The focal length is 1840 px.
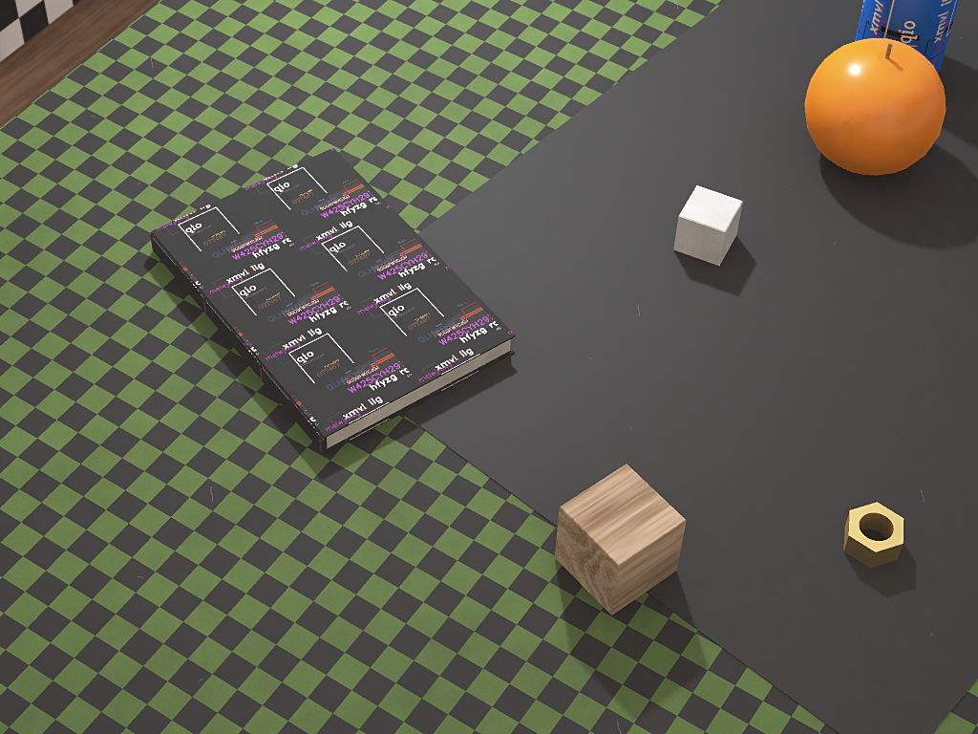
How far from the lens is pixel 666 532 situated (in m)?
0.835

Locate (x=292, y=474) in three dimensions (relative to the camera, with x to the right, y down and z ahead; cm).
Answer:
(-9.6, 5.3, 90.2)

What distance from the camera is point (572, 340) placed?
0.963 m

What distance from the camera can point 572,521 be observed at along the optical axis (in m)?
0.839

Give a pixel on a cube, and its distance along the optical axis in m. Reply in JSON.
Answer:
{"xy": [619, 538], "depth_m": 0.832}

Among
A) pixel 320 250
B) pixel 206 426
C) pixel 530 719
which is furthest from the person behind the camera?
pixel 320 250

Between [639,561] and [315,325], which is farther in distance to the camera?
[315,325]

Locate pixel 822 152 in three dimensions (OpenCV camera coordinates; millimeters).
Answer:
(188, -121, 1037)

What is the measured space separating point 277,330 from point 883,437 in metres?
0.312

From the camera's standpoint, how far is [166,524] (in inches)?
34.66

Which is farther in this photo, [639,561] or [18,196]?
[18,196]

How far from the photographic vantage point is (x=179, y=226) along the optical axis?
3.247ft

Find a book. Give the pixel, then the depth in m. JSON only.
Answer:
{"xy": [331, 298], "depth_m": 0.959}

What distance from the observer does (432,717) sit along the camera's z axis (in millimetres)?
817

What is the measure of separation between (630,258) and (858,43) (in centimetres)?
17.7

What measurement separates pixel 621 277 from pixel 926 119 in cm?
18.9

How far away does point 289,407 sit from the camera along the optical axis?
3.021 ft

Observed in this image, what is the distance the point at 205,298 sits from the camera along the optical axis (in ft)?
3.141

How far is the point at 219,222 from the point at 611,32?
288 mm
